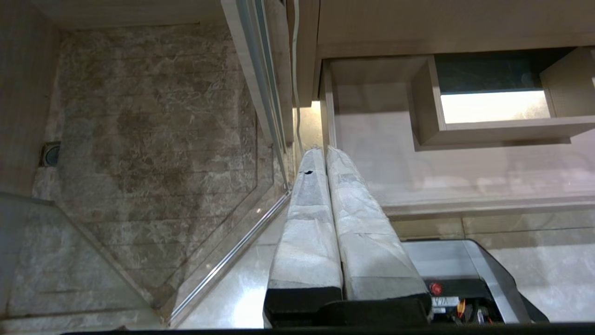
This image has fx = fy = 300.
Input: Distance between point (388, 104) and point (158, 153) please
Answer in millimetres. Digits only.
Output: 755
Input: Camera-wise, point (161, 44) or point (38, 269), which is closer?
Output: point (38, 269)
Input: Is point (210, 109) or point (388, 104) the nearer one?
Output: point (388, 104)
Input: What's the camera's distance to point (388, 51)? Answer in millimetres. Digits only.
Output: 660
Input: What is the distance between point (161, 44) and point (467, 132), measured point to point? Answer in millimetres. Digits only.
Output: 1074
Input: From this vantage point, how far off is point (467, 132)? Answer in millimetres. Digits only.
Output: 725
